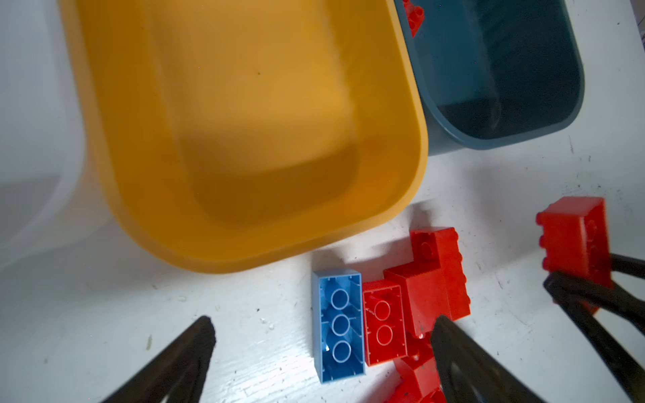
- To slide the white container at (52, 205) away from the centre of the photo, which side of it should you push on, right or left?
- right
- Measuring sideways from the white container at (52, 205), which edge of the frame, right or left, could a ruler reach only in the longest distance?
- right
